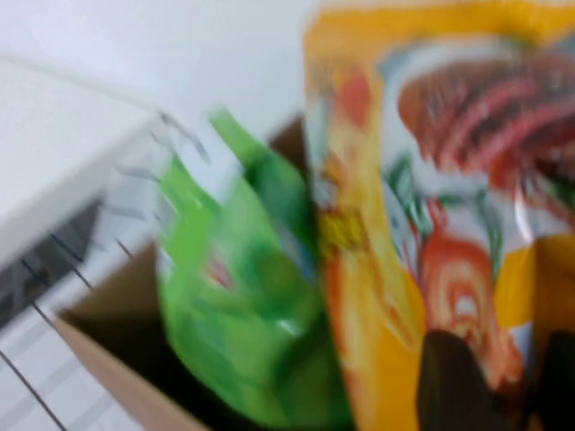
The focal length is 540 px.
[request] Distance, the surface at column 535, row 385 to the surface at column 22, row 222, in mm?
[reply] 459 mm
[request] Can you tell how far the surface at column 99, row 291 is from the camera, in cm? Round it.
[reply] 25 cm
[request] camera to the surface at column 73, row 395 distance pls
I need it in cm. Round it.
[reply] 40 cm
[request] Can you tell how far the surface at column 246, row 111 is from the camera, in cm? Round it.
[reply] 47 cm
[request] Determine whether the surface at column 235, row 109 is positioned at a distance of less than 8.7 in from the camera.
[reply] nope
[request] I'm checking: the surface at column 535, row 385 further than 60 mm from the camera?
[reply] yep
